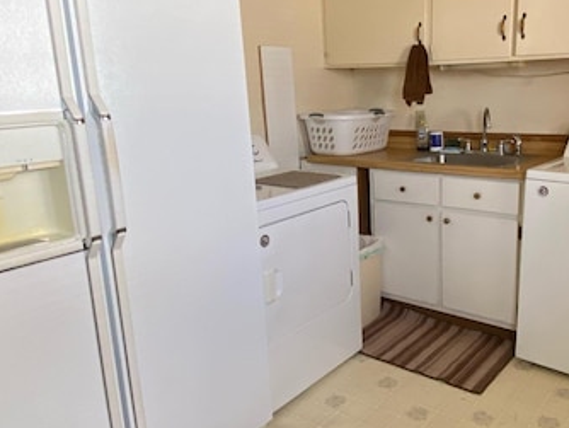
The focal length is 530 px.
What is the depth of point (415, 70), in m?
2.90
